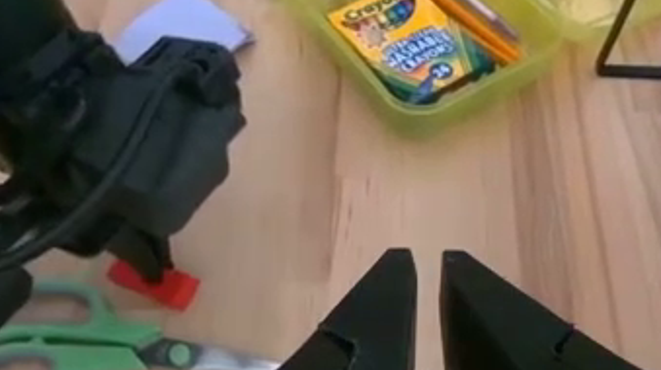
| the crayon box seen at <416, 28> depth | 43 cm. |
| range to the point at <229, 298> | 36 cm. |
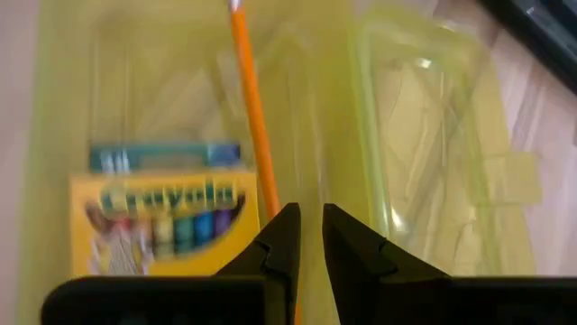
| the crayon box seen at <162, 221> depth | 11 cm. |
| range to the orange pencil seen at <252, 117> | 16 cm. |
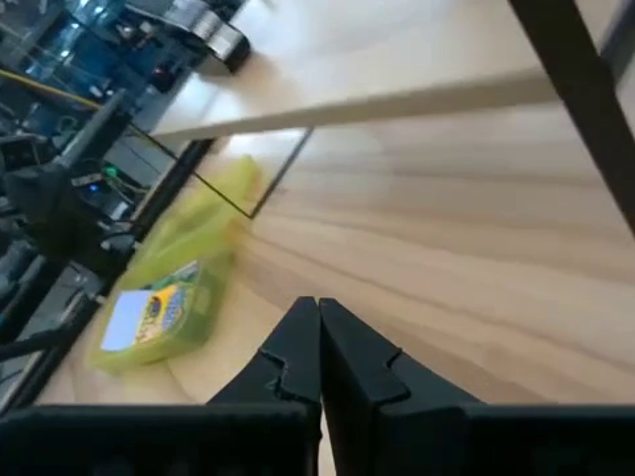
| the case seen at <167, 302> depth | 45 cm. |
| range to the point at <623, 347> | 20 cm. |
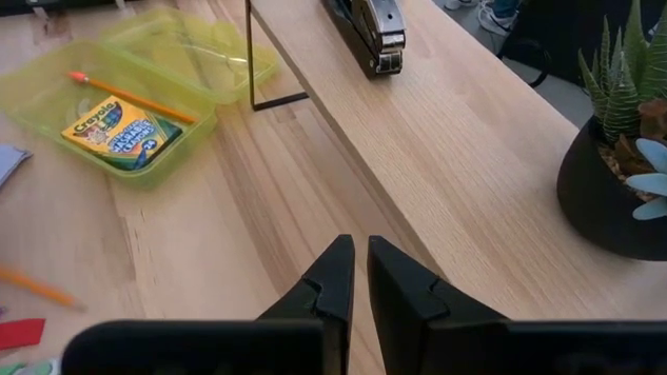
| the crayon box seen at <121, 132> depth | 37 cm. |
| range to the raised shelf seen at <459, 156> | 26 cm. |
